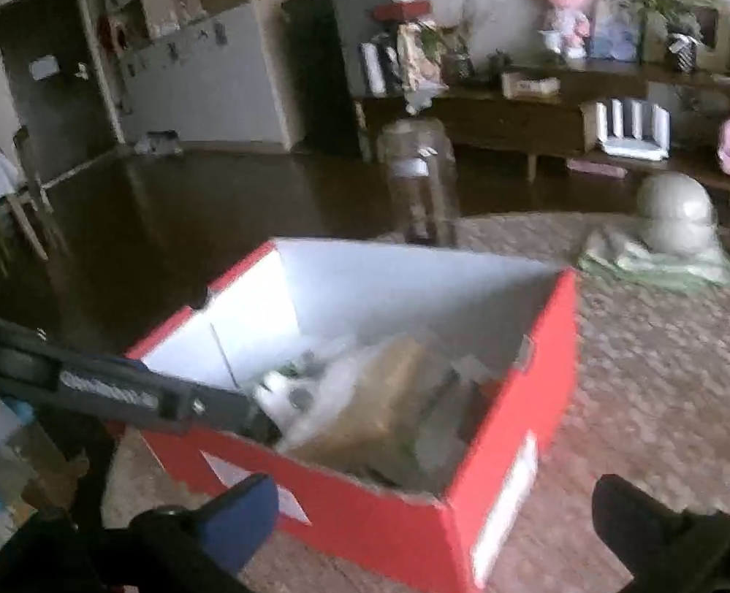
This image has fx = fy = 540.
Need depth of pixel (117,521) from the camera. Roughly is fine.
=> 0.39 m.
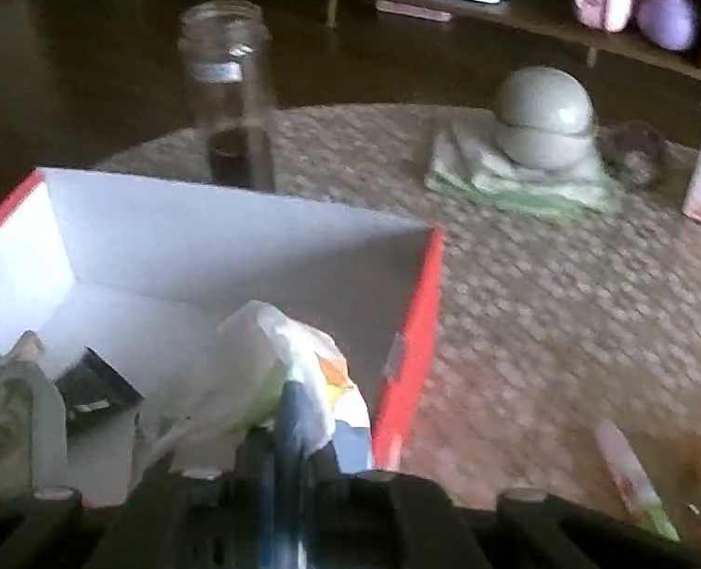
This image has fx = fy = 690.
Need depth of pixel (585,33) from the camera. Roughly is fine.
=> 1.64 m.
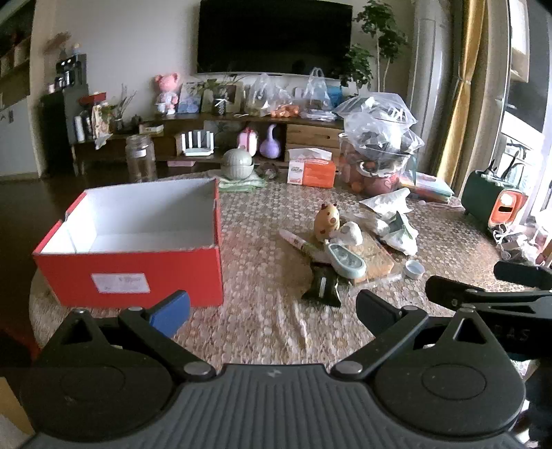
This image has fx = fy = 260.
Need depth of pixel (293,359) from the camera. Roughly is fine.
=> 0.29 m.
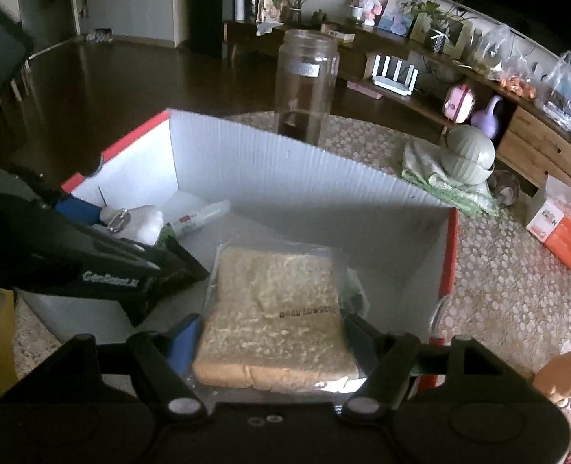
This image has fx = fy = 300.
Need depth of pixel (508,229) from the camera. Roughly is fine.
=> 0.37 m.
